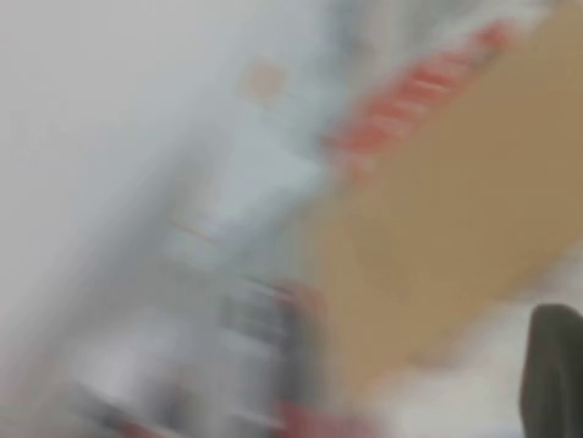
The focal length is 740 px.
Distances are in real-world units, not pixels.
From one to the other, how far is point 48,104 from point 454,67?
0.539m

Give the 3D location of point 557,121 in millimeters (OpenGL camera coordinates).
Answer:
(114, 42, -317)

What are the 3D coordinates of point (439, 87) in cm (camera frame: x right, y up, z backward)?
(8.5, 7.5, -42.2)

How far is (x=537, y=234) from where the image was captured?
0.297 metres

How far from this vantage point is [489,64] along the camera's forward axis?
378mm

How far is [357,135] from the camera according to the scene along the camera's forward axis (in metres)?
0.479

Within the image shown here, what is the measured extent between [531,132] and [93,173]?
2.168 ft

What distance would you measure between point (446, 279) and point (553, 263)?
0.051 meters

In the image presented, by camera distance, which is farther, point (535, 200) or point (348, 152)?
point (348, 152)

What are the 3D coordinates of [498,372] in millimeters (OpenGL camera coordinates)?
(84, -62, -300)

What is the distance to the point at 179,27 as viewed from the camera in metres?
0.753

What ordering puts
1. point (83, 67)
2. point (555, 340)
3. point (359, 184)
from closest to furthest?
point (555, 340) < point (359, 184) < point (83, 67)

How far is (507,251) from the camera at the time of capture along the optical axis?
1.001 ft

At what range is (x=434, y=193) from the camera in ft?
1.183

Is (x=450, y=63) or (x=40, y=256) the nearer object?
(x=450, y=63)

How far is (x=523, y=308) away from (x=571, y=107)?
9.0 centimetres

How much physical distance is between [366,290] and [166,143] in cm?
53.5

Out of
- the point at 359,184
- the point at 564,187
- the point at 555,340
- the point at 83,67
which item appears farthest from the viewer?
the point at 83,67

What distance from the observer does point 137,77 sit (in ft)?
2.612

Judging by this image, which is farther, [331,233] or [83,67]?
[83,67]

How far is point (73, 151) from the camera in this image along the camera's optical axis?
0.867 m

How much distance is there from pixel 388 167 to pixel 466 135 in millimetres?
55

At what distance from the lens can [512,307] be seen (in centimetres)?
29.9
